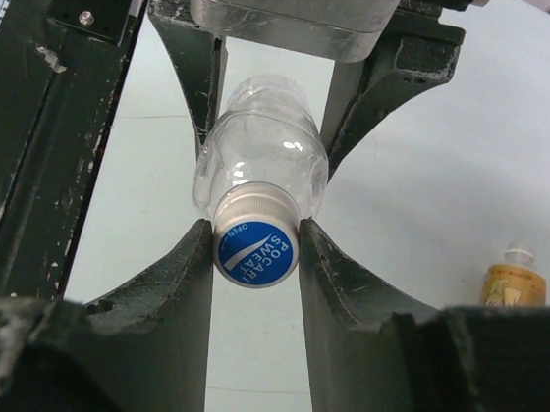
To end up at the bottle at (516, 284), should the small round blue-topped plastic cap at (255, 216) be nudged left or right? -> right
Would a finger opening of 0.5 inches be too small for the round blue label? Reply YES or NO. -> YES
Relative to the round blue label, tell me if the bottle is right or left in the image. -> right
